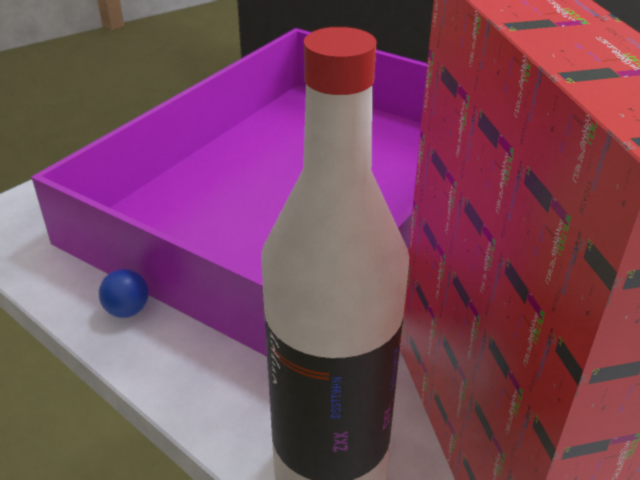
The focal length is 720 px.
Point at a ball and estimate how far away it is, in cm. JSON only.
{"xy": [123, 293], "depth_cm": 57.1}
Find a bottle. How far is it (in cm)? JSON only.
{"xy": [334, 281], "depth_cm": 33.7}
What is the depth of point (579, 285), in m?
0.289
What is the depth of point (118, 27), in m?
2.858
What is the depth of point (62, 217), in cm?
63.1
